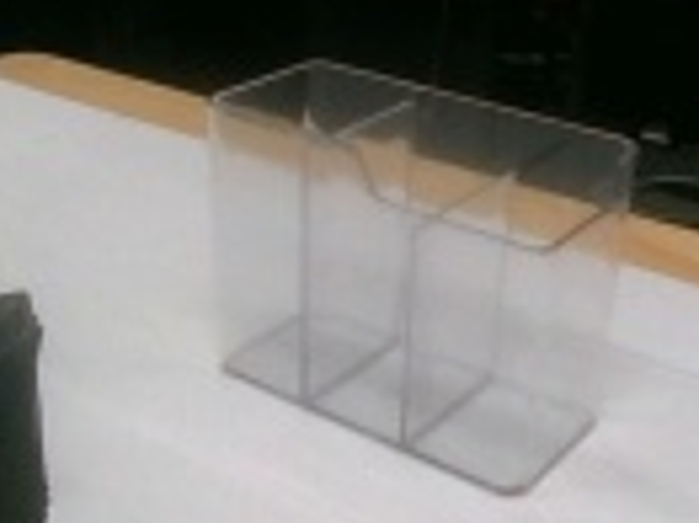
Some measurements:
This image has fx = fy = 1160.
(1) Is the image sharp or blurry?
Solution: The image is somewhat blurry and lacks fine detail.
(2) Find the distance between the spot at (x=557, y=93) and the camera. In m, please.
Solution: 1.781 meters.
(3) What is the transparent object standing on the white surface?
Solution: It is a clear plastic organiser divided into sections.
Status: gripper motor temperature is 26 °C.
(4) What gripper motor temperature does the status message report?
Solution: 26 °C
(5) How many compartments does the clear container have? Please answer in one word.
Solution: Three
